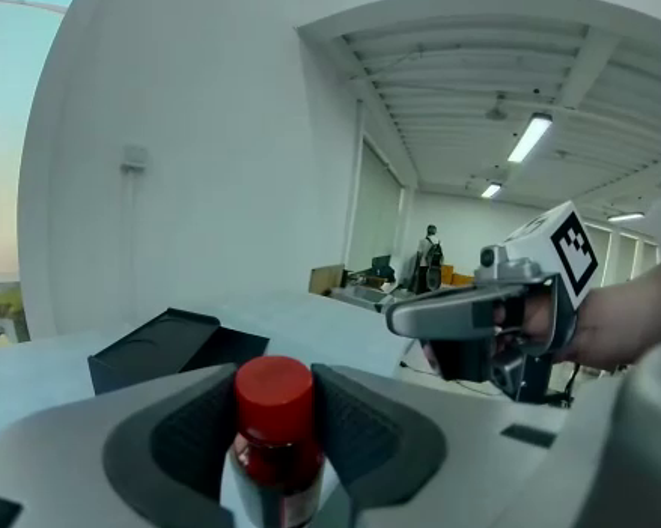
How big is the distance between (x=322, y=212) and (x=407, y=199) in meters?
4.067

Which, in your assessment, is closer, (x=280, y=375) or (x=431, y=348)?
(x=280, y=375)

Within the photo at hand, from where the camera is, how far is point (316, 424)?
0.333 feet

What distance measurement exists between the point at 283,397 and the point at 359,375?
0.036 meters

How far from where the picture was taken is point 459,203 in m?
5.096

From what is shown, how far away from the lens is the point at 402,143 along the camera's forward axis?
348.7 centimetres

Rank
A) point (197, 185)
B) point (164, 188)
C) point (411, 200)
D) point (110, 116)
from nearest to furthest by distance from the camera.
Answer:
point (110, 116) < point (164, 188) < point (197, 185) < point (411, 200)

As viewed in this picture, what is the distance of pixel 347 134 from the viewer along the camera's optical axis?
1987 millimetres

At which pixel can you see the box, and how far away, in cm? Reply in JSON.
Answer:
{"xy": [170, 342], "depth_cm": 33.8}

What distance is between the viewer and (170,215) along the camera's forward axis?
27.86 inches

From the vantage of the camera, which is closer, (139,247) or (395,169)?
(139,247)

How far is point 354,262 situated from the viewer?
3.230 m

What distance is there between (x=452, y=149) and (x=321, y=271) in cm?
310.7

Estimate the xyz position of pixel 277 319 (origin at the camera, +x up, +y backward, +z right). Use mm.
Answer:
(-179, -694, -162)

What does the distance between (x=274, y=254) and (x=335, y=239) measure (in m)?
0.872

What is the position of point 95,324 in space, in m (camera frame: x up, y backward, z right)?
(-0.224, -0.500, -0.778)

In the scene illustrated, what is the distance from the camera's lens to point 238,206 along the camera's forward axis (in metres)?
1.014

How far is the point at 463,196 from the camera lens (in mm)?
5073
